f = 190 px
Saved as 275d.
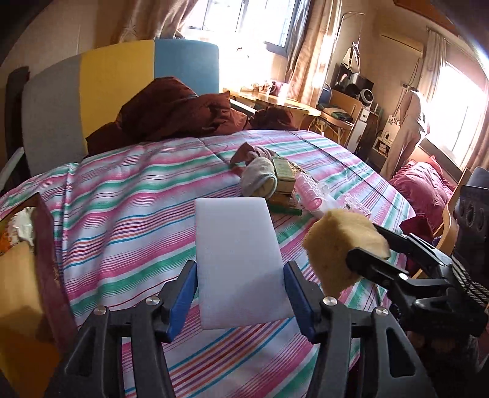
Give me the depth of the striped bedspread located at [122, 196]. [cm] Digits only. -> 24.4
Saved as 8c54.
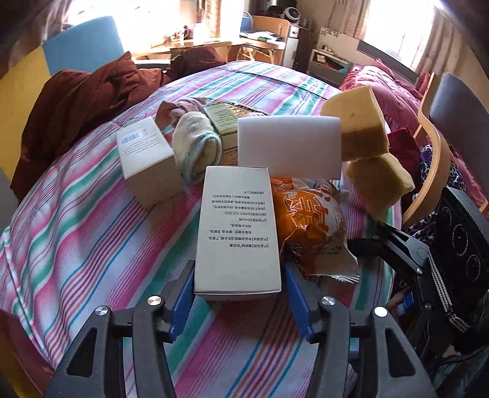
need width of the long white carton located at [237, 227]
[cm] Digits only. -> 4.9
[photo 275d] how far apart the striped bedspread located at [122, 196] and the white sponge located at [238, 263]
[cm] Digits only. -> 22.7
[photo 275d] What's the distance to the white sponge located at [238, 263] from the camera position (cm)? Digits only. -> 11.6
